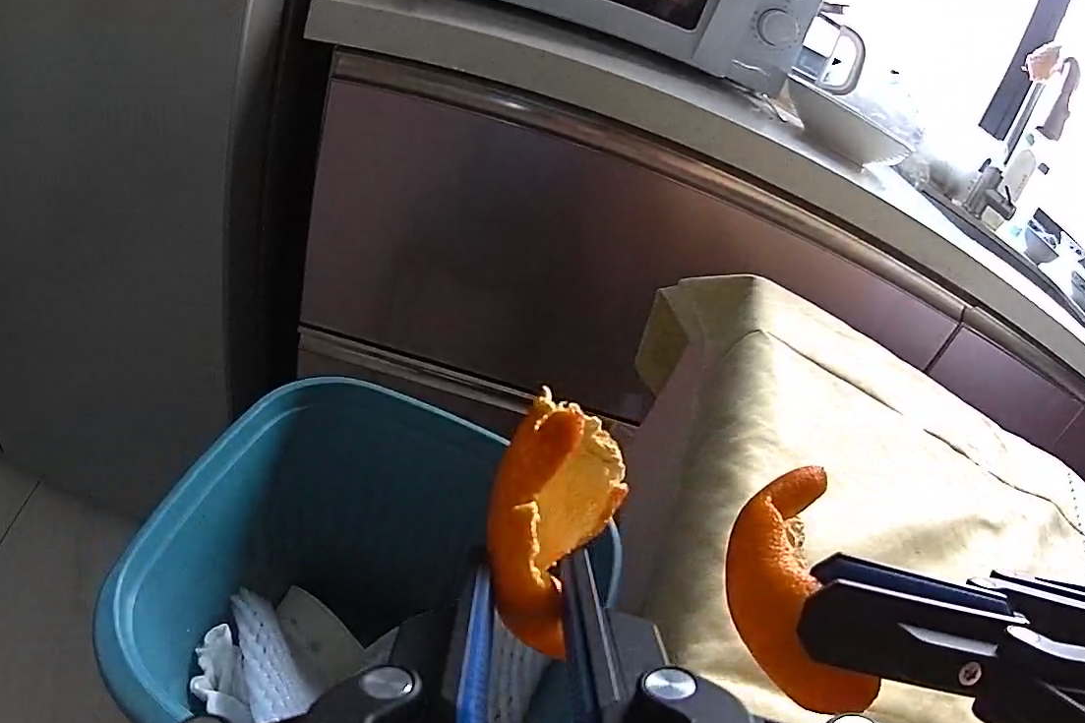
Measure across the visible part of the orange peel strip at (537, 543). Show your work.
Real size ≈ 4.5 cm
Edge pixels: (506, 624), (587, 414)
Apparent size = √((587 − 506)² + (624 − 414)²) = 225 px
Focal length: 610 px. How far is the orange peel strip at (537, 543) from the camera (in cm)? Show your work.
Depth = focal length × real size / apparent size = 610 × 4.5 / 225 = 12.2 cm
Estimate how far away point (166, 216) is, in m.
0.470
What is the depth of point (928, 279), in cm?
53.1
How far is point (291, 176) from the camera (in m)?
0.555
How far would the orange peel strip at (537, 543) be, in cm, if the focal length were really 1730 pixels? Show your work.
Depth = focal length × real size / apparent size = 1730 × 4.5 / 225 = 34.6 cm
